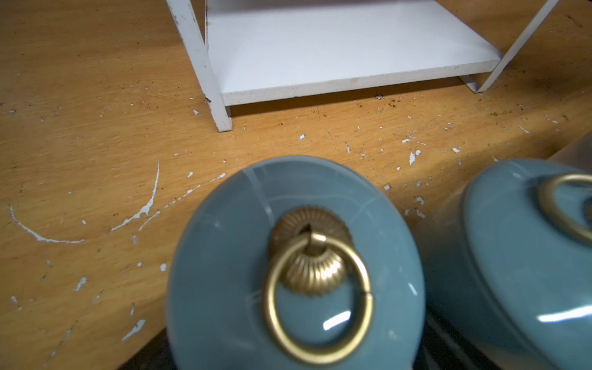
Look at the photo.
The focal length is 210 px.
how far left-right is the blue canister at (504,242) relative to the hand right: 6.1 cm
